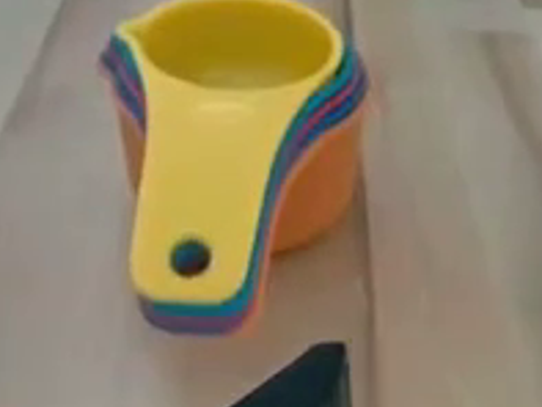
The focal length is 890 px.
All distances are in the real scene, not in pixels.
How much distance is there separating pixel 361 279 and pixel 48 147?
0.136 meters

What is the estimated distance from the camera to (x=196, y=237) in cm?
24.1

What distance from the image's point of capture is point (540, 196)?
1.125 feet

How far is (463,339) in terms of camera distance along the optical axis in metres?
0.284

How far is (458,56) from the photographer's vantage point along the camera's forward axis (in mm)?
429

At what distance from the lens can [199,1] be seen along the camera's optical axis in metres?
0.314

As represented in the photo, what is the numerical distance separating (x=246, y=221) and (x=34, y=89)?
0.181 m

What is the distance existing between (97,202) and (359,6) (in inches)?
7.66

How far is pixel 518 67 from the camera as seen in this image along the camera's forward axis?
0.422 m

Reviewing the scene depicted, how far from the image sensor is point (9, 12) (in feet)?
1.460

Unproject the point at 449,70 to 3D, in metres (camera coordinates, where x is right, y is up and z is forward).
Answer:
(0.085, 0.063, 0.417)

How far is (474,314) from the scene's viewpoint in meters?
0.293

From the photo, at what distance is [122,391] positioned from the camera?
0.269 m

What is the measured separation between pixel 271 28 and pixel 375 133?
3.04 inches

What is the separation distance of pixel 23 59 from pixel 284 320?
19.1 centimetres

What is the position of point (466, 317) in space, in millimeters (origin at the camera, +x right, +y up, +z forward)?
(66, -38, 292)

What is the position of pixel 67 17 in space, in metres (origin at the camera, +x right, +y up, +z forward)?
(-0.092, 0.087, 0.443)
